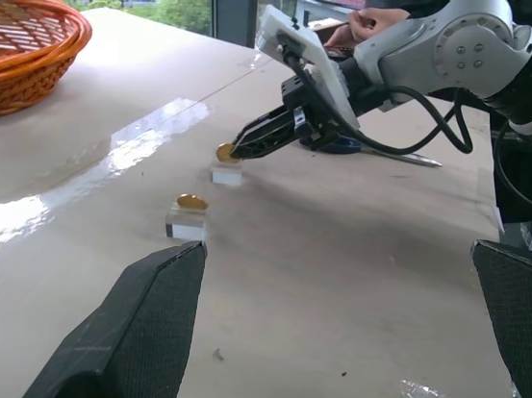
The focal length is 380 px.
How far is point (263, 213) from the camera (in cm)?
32.9
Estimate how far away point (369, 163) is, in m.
0.426
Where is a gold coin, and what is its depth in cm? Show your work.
Pixel: (186, 201)
Endpoints: (177, 200), (207, 203)
Size in the image = sqrt((207 - 177)^2 + (203 - 200)^2) = 30 px
True size: about 2.3 cm
Distance from the camera = focal length * true size / size in the image = 380 * 2.3 / 30 = 29.1 cm
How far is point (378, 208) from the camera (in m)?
0.360
